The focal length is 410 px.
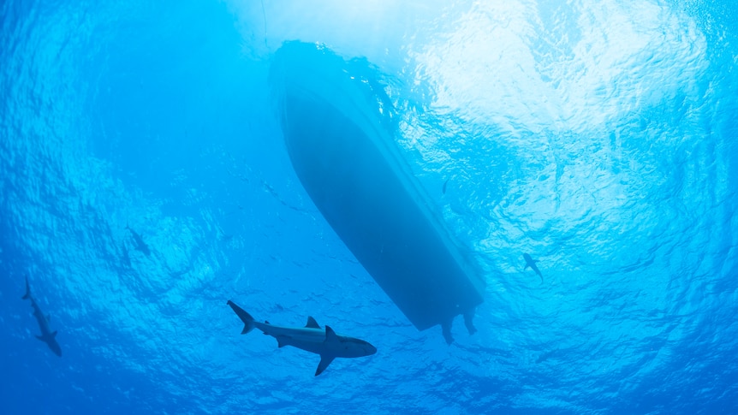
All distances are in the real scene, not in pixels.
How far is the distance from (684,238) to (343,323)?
1221cm

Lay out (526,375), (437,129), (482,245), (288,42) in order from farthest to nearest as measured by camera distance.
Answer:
(526,375) > (482,245) > (437,129) > (288,42)

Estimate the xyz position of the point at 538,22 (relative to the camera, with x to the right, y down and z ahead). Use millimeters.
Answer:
(4126, -4490, 9891)

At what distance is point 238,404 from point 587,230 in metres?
17.4

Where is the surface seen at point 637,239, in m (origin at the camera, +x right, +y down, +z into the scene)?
(8.99, 1.06, 13.65)

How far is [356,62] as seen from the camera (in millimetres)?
9773

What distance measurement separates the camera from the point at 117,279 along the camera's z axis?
54.0 feet

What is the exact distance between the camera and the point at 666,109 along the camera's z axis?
1142cm

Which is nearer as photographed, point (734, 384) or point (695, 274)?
point (695, 274)

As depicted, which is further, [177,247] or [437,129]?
[177,247]

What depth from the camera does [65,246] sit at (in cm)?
1569

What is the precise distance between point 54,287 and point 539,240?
64.4 feet

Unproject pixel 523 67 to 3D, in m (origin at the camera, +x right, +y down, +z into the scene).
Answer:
(3.99, -3.63, 10.52)

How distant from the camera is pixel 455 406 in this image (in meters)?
18.0

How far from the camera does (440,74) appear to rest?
1040cm

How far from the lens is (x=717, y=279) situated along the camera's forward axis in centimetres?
1466

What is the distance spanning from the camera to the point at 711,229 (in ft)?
44.1

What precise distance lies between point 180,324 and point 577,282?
52.1 feet

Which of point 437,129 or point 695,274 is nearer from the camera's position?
point 437,129

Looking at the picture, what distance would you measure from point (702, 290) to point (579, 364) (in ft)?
17.4

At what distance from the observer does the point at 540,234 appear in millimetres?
13383

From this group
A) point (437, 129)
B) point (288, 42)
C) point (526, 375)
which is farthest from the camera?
point (526, 375)

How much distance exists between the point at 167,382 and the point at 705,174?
2347cm
